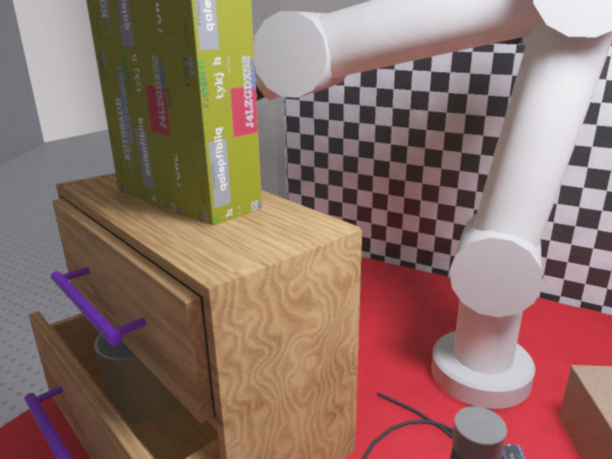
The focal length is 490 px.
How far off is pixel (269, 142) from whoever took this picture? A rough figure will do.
181 centimetres.
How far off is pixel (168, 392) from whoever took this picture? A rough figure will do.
60 centimetres.
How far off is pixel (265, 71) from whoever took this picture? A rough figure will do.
63 centimetres.
